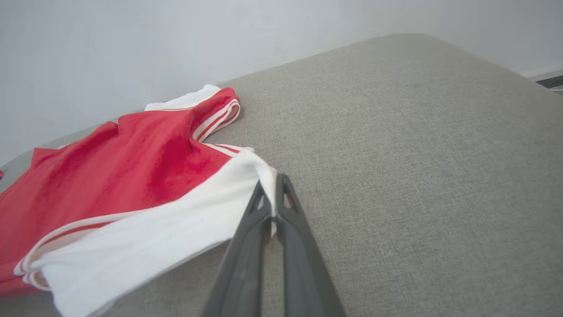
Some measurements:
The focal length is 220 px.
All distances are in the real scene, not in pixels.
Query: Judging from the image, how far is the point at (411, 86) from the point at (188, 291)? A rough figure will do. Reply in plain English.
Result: Just about 28 cm.
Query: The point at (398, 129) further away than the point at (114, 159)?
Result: no
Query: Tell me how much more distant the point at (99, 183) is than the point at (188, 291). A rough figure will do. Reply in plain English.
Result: The point at (99, 183) is 7 cm farther back.
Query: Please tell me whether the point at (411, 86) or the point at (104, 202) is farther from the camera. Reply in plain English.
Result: The point at (411, 86) is deeper.
